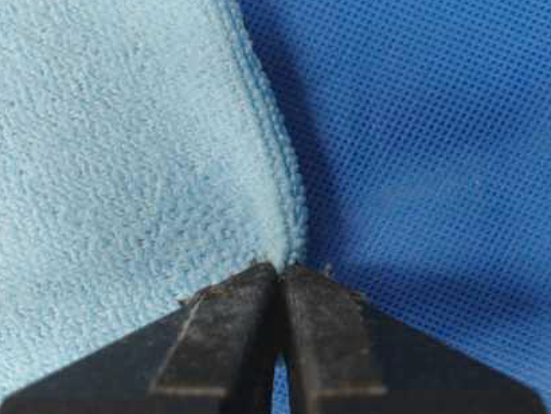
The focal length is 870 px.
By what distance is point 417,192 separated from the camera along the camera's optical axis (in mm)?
170

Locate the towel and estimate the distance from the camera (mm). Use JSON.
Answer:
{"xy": [42, 159], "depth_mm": 161}

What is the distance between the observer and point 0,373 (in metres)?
0.159

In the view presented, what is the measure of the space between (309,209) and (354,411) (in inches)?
3.42

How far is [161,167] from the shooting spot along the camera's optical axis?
160 millimetres

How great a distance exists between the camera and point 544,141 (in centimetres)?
16.8

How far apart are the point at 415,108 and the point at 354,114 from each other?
12mm

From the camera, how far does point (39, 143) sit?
0.161 metres

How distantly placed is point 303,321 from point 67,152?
6.6 centimetres

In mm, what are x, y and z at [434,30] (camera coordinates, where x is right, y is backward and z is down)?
(30, -168, -34)

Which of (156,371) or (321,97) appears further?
(321,97)

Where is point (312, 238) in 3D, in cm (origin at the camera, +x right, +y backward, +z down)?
(0.7, -16.9, 0.6)

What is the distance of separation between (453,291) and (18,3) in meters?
0.098

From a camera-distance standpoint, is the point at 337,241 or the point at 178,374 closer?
the point at 178,374

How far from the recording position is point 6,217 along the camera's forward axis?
160mm

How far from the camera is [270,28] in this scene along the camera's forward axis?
169 millimetres

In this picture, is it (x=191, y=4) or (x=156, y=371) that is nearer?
(x=156, y=371)

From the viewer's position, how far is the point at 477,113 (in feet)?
0.551
